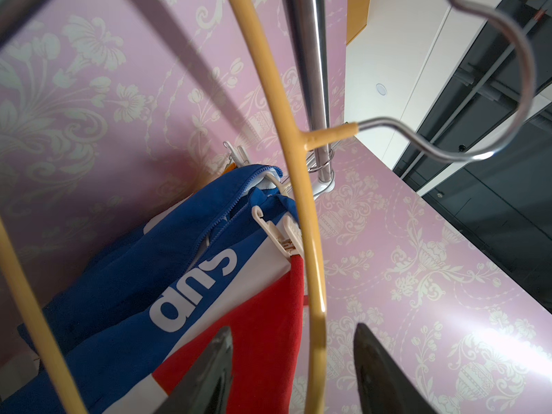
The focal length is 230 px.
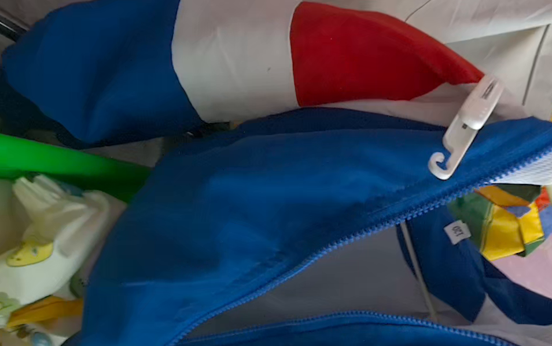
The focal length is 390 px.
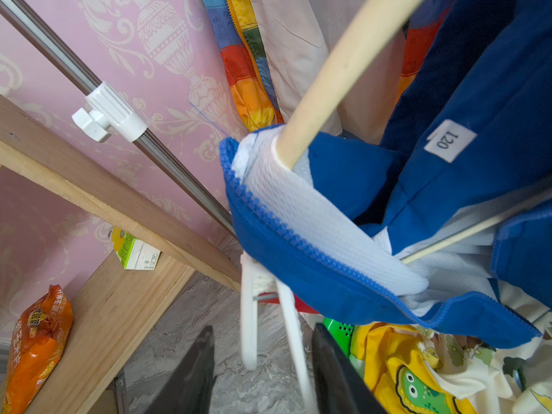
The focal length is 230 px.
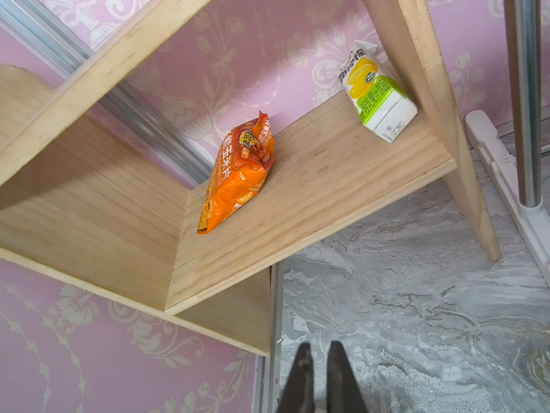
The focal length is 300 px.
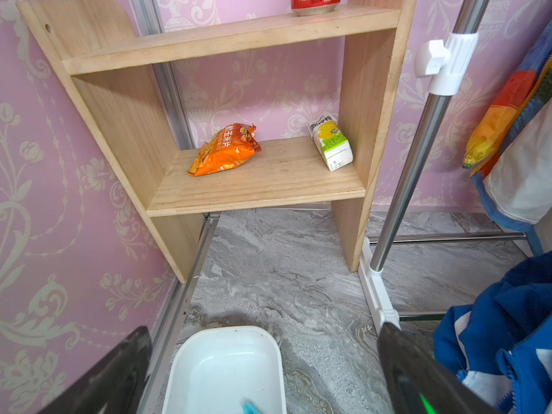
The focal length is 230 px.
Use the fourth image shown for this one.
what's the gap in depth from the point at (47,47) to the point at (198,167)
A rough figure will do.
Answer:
About 150 mm.
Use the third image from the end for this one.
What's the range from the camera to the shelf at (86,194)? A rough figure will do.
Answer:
About 205 mm.
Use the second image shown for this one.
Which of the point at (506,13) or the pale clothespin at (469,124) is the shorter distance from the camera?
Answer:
The pale clothespin at (469,124).
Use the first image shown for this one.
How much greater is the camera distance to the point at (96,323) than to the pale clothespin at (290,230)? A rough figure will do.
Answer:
About 100 mm.
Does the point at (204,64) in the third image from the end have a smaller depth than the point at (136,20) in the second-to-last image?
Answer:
No.
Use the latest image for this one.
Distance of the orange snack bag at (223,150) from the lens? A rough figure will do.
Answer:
About 418 mm.
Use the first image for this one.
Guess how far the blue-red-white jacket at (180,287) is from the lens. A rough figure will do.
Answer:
About 244 mm.
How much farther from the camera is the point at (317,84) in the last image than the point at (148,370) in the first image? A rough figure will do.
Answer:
290 mm.
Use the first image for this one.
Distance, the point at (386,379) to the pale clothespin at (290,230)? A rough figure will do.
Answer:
About 155 mm.
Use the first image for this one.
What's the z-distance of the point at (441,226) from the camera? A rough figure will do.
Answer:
About 686 mm.
